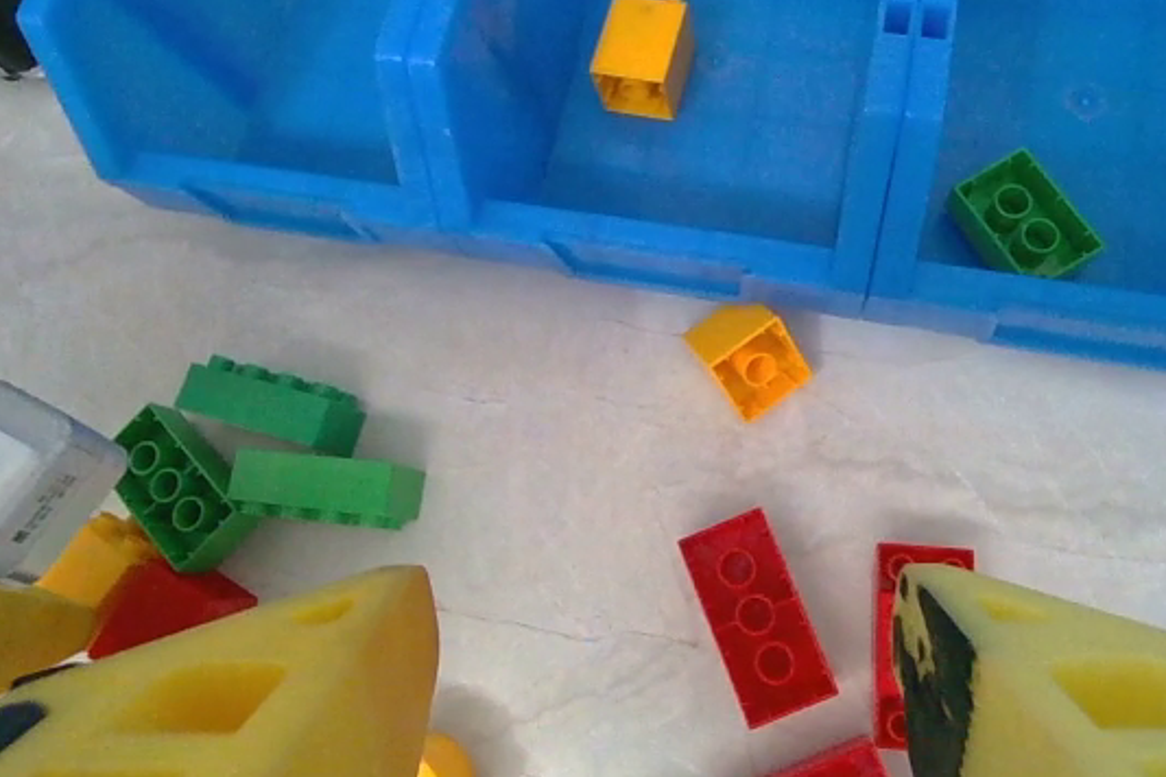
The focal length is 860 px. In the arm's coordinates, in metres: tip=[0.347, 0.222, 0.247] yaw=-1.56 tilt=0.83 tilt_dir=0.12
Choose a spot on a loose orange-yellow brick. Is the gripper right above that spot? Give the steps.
Loose orange-yellow brick: at (747, 361)
Where the gripper would land: (737, 613)
Offset right in the picture ≈ 0.007 m
Offset up in the picture ≈ 0.087 m
Picture right, in the arm's axes = (cos(yaw), sin(yaw)) = (cos(-1.56), sin(-1.56)) = (0.011, -1.000)
Picture up, in the arm's axes = (-sin(yaw), cos(yaw)) = (1.000, 0.011)
Move = offset right × picture right + offset up × picture up = 0.007 × (0.011, -1.000) + 0.087 × (1.000, 0.011) = (0.087, -0.006) m
Target = tip + move = (0.347, 0.222) + (0.087, -0.006) = (0.434, 0.216) m
Length of the move = √(0.087² + (-0.006)²) = 0.087 m
Lined up (within 0.02 m)? 0.087 ≥ 0.02, so no
